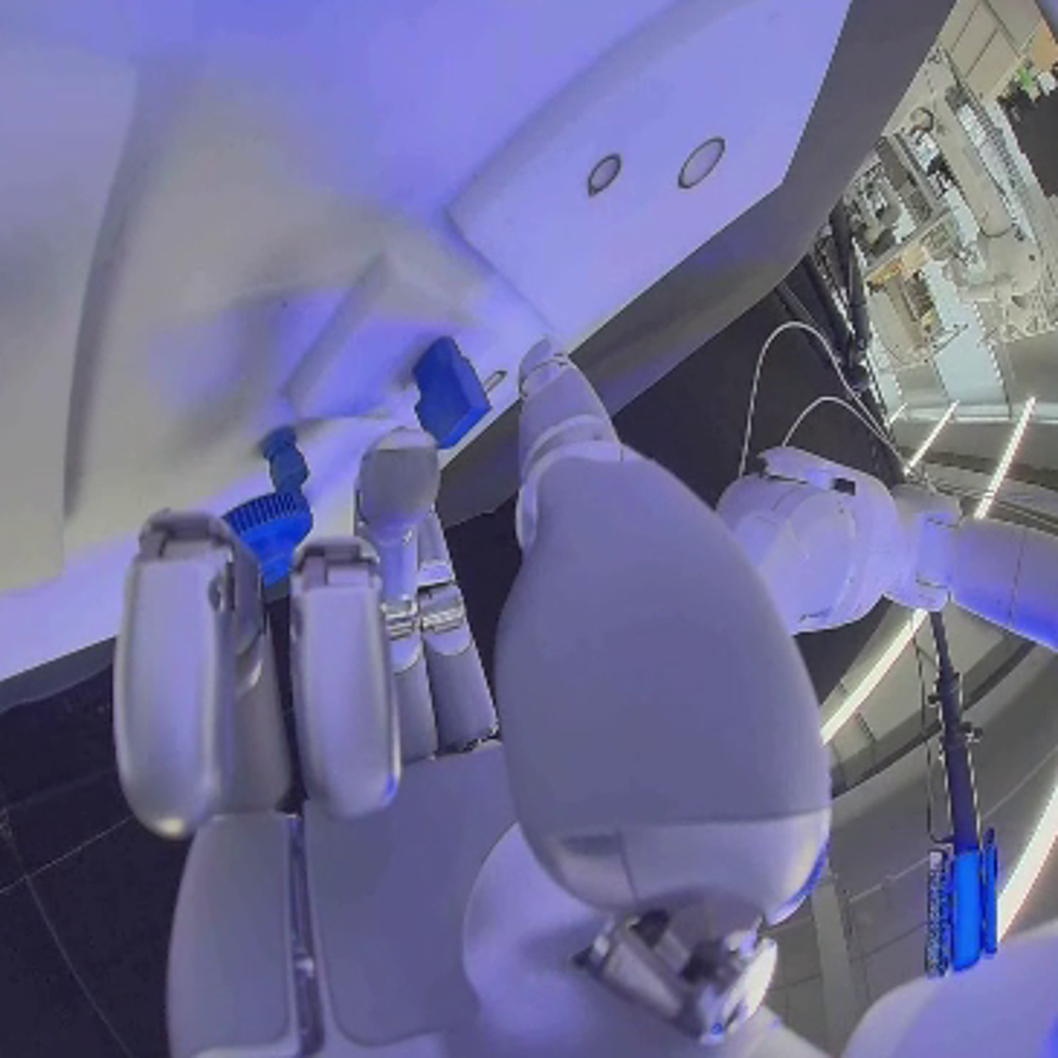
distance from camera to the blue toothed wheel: 151 millimeters
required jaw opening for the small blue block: 23 millimeters
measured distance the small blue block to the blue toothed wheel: 97 millimeters
